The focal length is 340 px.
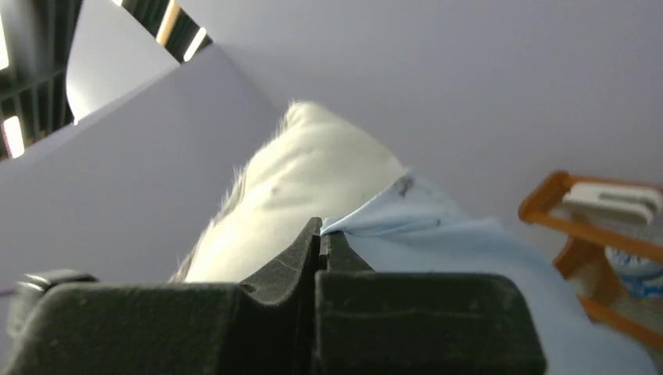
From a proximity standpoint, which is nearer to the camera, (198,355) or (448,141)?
(198,355)

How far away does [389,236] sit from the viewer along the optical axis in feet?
0.448

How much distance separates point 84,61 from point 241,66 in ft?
1.815

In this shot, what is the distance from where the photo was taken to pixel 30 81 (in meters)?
2.294

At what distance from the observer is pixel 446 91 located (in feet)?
1.979

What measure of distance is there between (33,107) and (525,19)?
3.215m

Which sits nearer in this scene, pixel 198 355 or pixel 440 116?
pixel 198 355

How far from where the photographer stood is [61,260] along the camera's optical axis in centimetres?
62.0

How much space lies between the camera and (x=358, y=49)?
2.127ft

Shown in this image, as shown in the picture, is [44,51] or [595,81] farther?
[44,51]

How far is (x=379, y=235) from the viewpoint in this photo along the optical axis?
136mm

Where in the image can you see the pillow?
(305, 176)

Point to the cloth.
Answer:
[438,242]

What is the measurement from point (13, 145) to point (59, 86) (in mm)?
628

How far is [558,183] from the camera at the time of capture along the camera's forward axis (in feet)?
1.778

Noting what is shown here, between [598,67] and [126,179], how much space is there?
2.744ft

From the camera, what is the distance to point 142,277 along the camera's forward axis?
26.71 inches

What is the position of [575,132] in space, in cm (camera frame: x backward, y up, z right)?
(-51.9, 8.3, 36.8)

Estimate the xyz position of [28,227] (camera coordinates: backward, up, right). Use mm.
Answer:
(-602, -75, -555)
